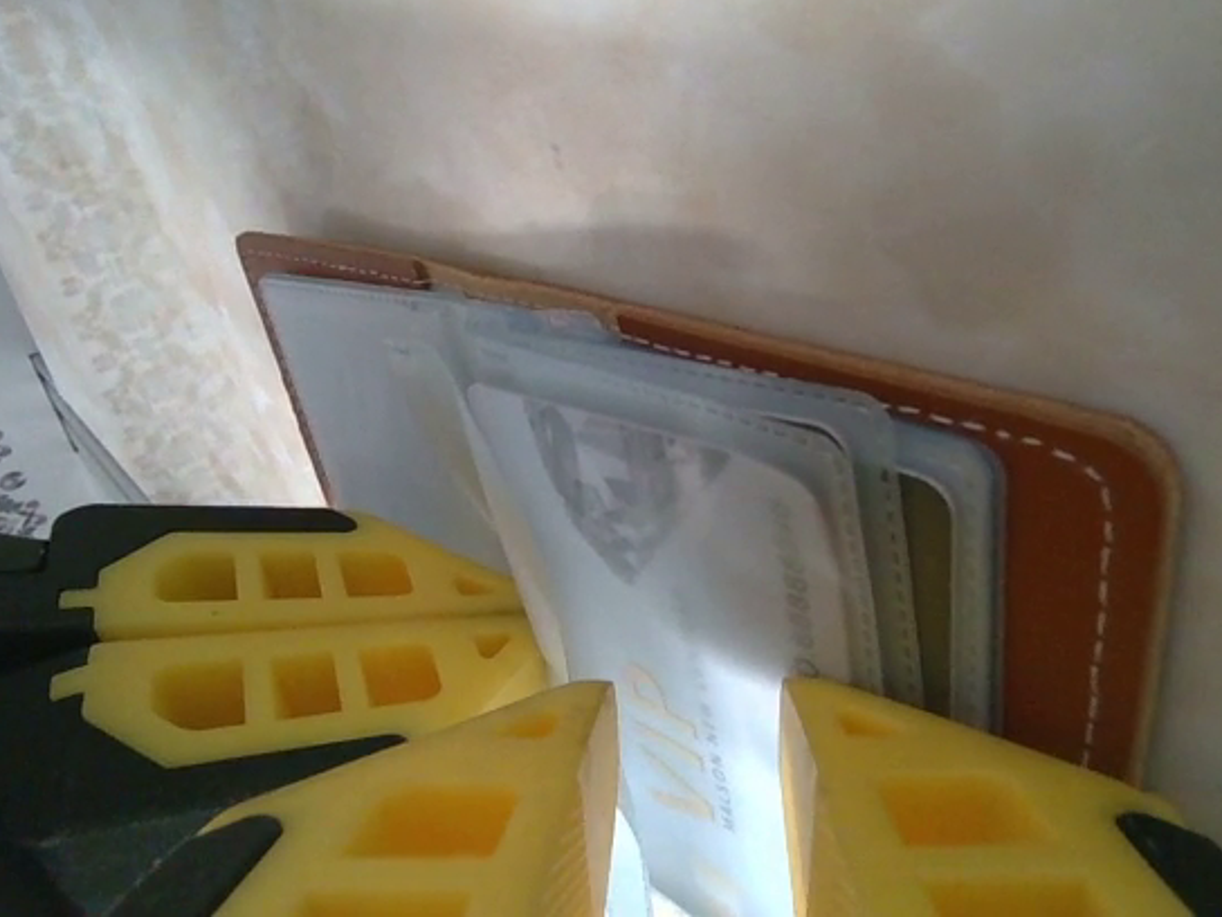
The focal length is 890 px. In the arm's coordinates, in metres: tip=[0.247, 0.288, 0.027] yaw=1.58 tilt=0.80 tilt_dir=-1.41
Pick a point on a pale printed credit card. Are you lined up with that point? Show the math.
Pale printed credit card: at (681, 589)
Where the gripper would land if it went straight down: (750, 679)
Error right in the picture: about -0.010 m
Error up in the picture: about 0.007 m
Picture right, in the arm's axes = (cos(yaw), sin(yaw)) = (cos(1.58), sin(1.58)) = (-0.009, 1.000)
Picture up, in the arm's axes = (-sin(yaw), cos(yaw)) = (-1.000, -0.009)
Move = error right * picture right + error up * picture up = -0.010 * (-0.009, 1.000) + 0.007 * (-1.000, -0.009) = (-0.007, -0.010) m
New position = tip + move = (0.247, 0.288) + (-0.007, -0.010) = (0.240, 0.278) m
Distance to move = sqrt((-0.007)^2 + (-0.010)^2) = 0.012 m
Lined up (within 0.02 m)? 0.012 < 0.02, so yes
